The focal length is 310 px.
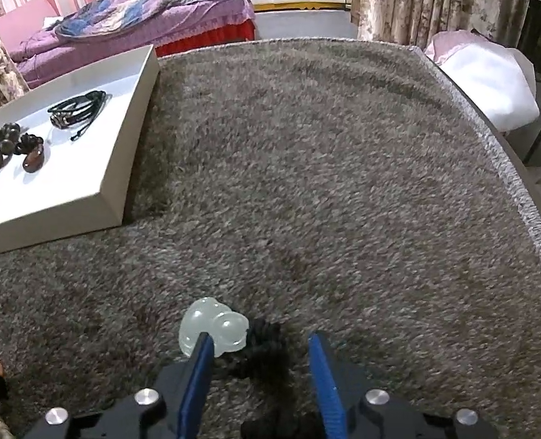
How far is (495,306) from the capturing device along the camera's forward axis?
0.14 m

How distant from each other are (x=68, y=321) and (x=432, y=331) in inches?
7.97

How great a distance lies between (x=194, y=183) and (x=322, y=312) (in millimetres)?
118

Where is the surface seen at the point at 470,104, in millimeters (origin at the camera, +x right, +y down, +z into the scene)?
(204, -125, 255)

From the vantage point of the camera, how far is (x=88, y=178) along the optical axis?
0.708 ft

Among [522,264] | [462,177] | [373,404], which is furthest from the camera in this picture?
[462,177]

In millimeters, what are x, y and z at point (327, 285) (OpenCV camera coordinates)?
(29, 33, 154)

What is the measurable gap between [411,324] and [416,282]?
2.4 cm

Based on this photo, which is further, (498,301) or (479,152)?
(479,152)

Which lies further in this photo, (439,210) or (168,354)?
(439,210)

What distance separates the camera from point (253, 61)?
0.31 metres

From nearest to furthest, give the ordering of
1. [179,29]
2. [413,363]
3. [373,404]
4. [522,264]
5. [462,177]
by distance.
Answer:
[373,404]
[413,363]
[522,264]
[462,177]
[179,29]

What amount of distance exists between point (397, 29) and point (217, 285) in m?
1.57

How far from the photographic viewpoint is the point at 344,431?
0.06 meters

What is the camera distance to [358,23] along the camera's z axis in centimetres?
243.7

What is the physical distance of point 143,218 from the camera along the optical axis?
187mm

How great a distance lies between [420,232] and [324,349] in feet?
0.36

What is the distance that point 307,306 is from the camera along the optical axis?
14.8cm

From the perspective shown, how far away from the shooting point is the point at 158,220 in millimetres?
186

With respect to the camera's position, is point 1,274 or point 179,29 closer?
point 1,274

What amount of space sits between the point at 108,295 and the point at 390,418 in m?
0.16

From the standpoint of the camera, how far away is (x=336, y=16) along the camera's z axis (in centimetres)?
264.4

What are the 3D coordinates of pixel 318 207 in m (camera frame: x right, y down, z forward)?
(0.029, -0.008, 0.185)
